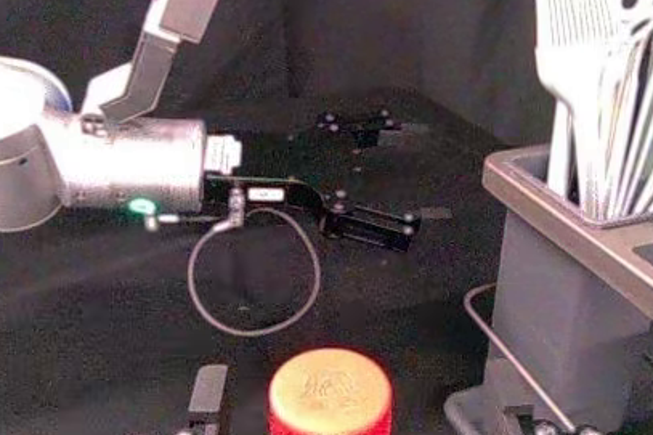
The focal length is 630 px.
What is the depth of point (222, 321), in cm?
43.0
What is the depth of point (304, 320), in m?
0.434
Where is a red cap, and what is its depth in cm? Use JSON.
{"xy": [331, 426], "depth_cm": 14.0}
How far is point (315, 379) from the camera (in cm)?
15.2
